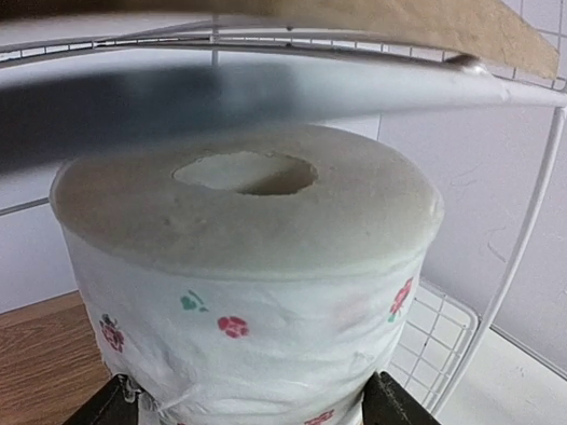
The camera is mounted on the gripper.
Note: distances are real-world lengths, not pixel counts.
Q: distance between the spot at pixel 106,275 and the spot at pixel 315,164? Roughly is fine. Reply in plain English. The distance separating the spot at pixel 106,275 and the spot at pixel 315,164 is roughly 0.06 m.
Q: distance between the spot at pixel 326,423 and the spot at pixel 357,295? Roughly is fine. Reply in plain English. The distance separating the spot at pixel 326,423 and the spot at pixel 357,295 is roughly 0.04 m.
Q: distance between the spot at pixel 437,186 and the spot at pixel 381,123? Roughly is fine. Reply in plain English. The distance separating the spot at pixel 437,186 and the spot at pixel 381,123 is roughly 0.17 m.
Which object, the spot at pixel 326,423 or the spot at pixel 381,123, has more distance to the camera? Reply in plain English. Comparing how far the spot at pixel 326,423 and the spot at pixel 381,123 are from the camera, the farther is the spot at pixel 381,123.
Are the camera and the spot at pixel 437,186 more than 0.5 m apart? Yes
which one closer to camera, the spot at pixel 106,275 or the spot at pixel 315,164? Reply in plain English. Of the spot at pixel 106,275 and the spot at pixel 315,164, the camera is closer to the spot at pixel 106,275.
